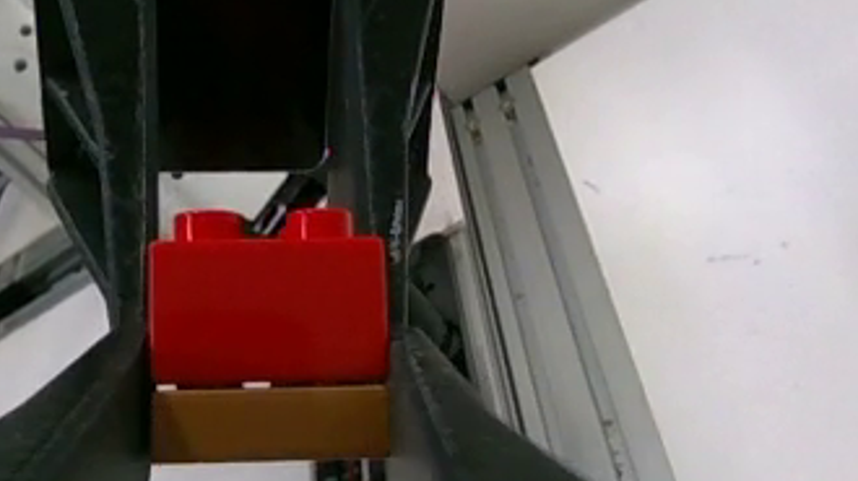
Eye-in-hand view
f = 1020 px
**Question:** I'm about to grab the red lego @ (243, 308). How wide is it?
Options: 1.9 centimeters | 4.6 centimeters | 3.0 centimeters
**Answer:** 1.9 centimeters

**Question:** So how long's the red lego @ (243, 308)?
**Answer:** 3.2 centimeters

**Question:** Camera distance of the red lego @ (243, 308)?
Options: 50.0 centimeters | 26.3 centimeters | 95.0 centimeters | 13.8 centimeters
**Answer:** 13.8 centimeters

